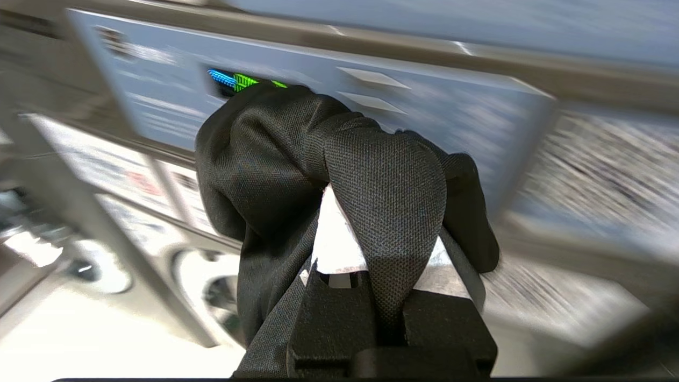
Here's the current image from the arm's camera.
**Estimate depth: the spot at pixel 184,234.
[A] 0.430 m
[B] 2.046 m
[C] 4.467 m
[D] 0.938 m**
[A] 0.430 m

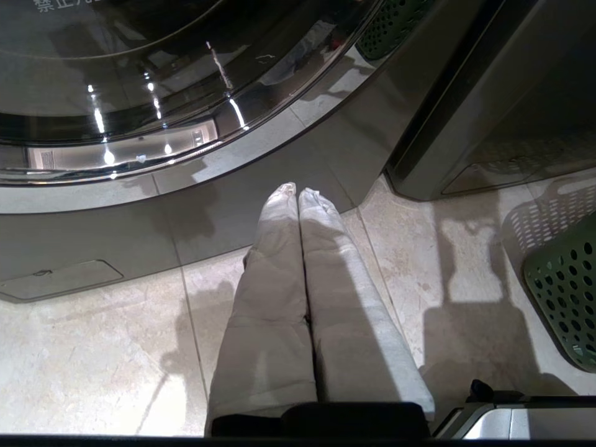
**Estimate depth: the spot at pixel 479,246.
[A] 0.753 m
[B] 1.171 m
[C] 0.484 m**
[A] 0.753 m

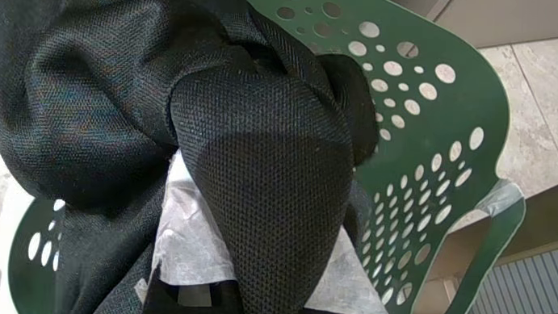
**Estimate depth: the spot at pixel 426,134.
[A] 0.230 m
[B] 0.353 m
[C] 0.832 m
[D] 0.542 m**
[D] 0.542 m

